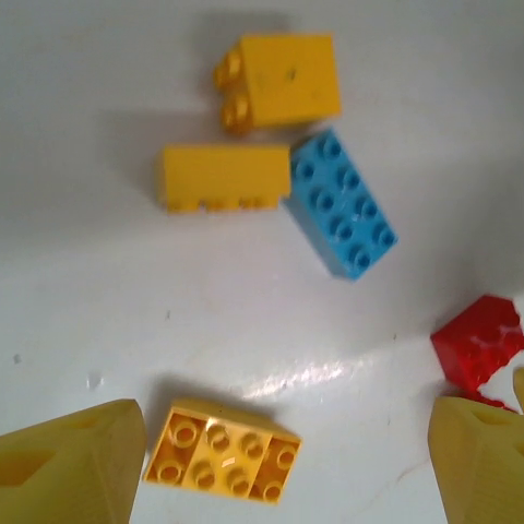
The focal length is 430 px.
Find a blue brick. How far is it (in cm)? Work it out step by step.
Position in the image: (343, 218)
Opposite edges: (297, 148), (371, 266)
Span in the image = sqrt((371 - 297)^2 + (266 - 148)^2) = 139 px
True span ≈ 6.2 cm
Distance = focal length * true span / span in the image = 430 * 6.2 / 139 = 19.2 cm
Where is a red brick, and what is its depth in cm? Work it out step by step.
Position in the image: (477, 342)
Opposite edges: (443, 371), (517, 314)
Span in the image = sqrt((517 - 443)^2 + (371 - 314)^2) = 93 px
True span ≈ 5.2 cm
Distance = focal length * true span / span in the image = 430 * 5.2 / 93 = 24.0 cm
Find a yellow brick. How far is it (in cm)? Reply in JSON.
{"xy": [222, 452], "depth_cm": 17.5}
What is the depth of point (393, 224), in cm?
22.6
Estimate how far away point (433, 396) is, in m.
0.248
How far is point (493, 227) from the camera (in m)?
0.254
